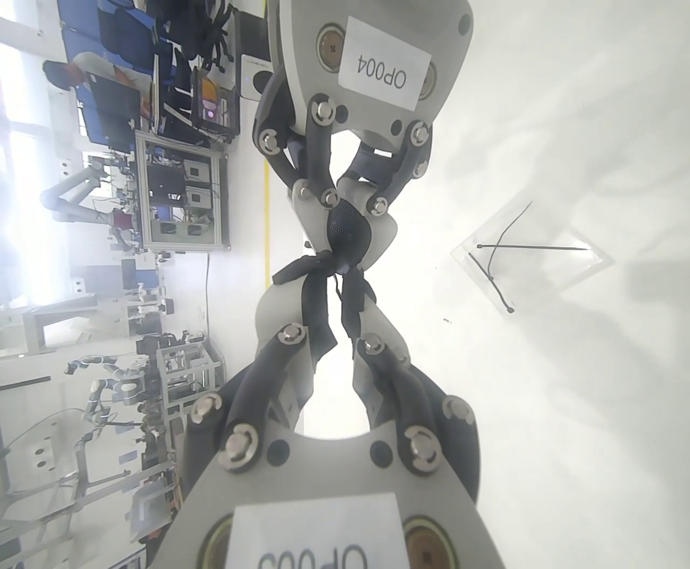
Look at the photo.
1. Please determine how far apart the spot at (53, 442) and the spot at (563, 400) are. Measure in cm. A rough figure will do. Format: JSON
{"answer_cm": 667}
2. The spot at (151, 209) is how far from the camera? Measure in cm. A rough figure will do. Format: JSON
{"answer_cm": 282}
3. Please report the distance between the lens and the spot at (245, 200). Measure in cm. A rough figure will do. Format: JSON
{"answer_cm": 270}
4. Tell me how far into the scene the spot at (215, 360) sits, measured from the camera. Measure in cm. A rough figure will do. Format: JSON
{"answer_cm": 415}
5. From where this photo was taken, how far away is the spot at (563, 400)? Measure in cm. A rough figure will do. Format: JSON
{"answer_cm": 25}
